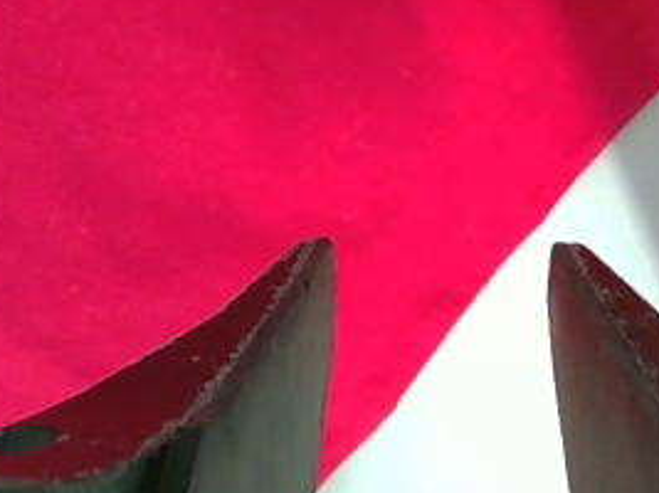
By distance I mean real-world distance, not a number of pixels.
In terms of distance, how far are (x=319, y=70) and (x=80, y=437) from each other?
5.55 inches

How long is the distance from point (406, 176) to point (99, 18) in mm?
74

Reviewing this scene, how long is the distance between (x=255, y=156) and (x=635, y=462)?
146 mm

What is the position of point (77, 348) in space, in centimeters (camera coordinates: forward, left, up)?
(24.1, 5.9, -2.4)

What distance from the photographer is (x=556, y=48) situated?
0.660ft

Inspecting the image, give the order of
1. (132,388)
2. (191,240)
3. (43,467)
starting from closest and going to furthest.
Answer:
(43,467) < (132,388) < (191,240)

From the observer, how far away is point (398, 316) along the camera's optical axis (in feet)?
0.76

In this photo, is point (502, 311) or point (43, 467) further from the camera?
point (502, 311)

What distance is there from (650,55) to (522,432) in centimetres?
10.4

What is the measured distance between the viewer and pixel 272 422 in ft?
0.34

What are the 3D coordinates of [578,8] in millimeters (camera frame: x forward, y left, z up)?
(196, -53, 50)

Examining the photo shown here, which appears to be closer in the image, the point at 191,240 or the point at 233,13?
the point at 233,13

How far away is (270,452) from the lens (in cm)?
10.1

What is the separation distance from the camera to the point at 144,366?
0.325 ft

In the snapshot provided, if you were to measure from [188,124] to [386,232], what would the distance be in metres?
0.05

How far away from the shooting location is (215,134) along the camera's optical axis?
8.48 inches

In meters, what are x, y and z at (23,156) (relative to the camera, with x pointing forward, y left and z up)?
(0.220, 0.067, 0.020)

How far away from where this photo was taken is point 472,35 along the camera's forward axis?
0.20m

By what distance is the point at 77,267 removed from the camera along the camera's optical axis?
0.23m

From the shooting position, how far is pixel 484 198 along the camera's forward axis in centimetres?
21.8

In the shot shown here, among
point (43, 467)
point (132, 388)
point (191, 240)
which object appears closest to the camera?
point (43, 467)

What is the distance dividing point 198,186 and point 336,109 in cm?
3.6
